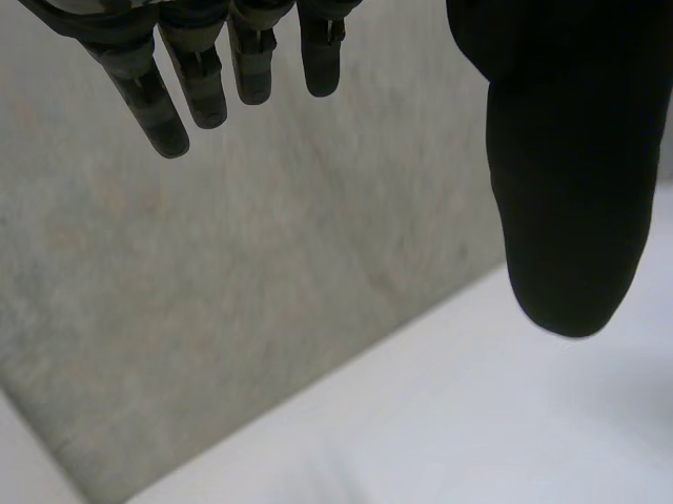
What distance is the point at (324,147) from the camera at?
Approximately 720 mm
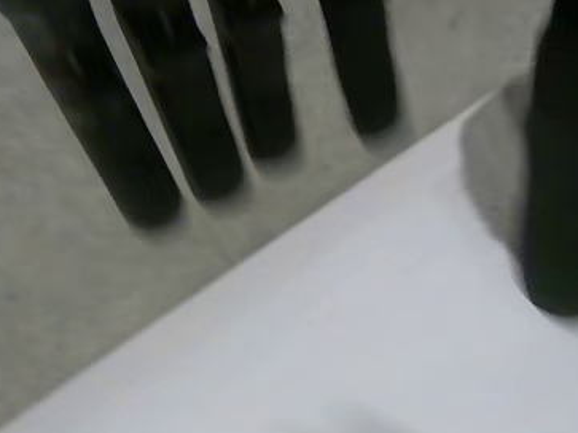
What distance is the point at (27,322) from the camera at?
Approximately 627 mm
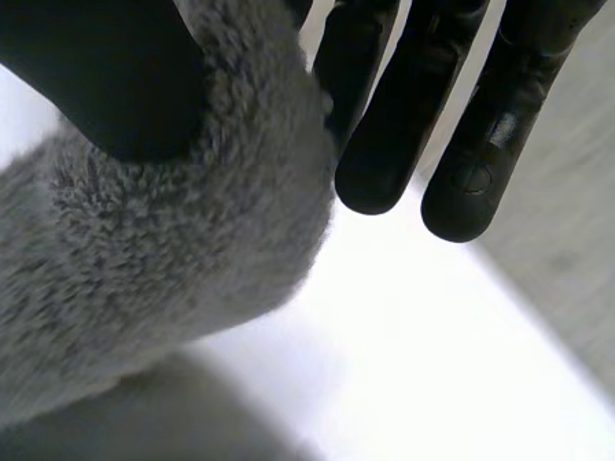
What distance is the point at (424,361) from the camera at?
Approximately 498 mm
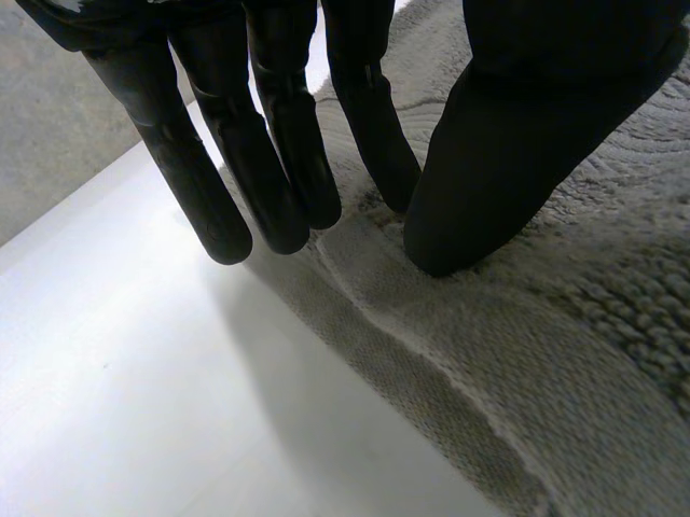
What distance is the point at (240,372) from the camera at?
Approximately 141 mm
